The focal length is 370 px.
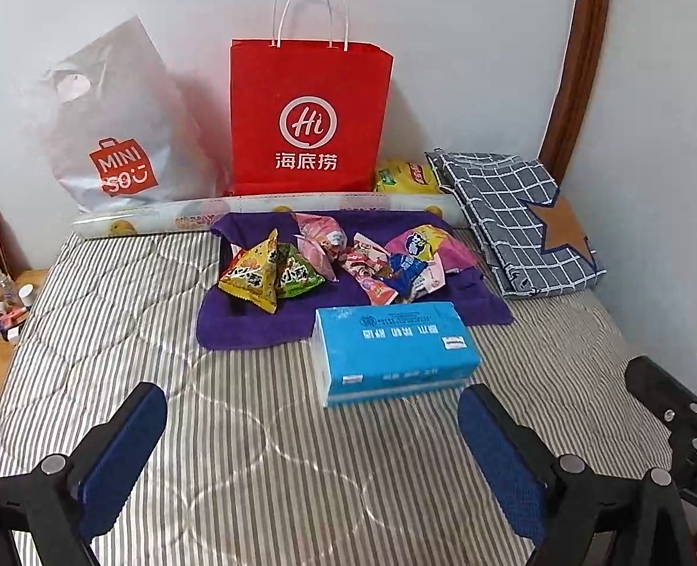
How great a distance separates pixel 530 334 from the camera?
45.9 cm

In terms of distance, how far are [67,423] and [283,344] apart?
0.255m

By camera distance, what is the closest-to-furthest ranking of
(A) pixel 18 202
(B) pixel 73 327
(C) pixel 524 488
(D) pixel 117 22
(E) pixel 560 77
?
(C) pixel 524 488 → (B) pixel 73 327 → (D) pixel 117 22 → (A) pixel 18 202 → (E) pixel 560 77

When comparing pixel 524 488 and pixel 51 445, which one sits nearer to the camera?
pixel 524 488

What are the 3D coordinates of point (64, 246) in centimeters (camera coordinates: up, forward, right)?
(6.1, 45.9, -45.5)

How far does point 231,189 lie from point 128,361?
366 mm

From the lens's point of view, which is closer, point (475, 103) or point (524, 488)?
point (524, 488)

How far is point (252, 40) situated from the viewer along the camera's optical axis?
18.52 inches

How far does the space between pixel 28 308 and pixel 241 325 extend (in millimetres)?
521

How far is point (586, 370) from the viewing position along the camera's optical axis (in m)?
0.424

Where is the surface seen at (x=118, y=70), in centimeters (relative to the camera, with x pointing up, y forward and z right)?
(26.4, 32.7, -27.4)

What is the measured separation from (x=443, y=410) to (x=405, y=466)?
7.8cm

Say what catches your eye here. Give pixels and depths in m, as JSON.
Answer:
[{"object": "blue tissue pack", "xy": [392, 350], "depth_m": 0.335}, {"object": "red paper bag", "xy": [310, 114], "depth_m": 0.492}, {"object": "yellow triangular packet", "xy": [253, 272], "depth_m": 0.391}, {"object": "white plastic bag", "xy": [116, 132], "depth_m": 0.392}, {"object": "striped mattress", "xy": [258, 466], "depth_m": 0.289}, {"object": "purple cloth", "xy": [253, 326], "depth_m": 0.373}]

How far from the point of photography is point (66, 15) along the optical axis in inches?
13.43

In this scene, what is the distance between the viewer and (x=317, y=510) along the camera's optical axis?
0.877 feet

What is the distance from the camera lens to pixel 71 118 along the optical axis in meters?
0.349

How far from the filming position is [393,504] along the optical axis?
280mm

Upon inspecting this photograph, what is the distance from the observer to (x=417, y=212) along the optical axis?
575mm
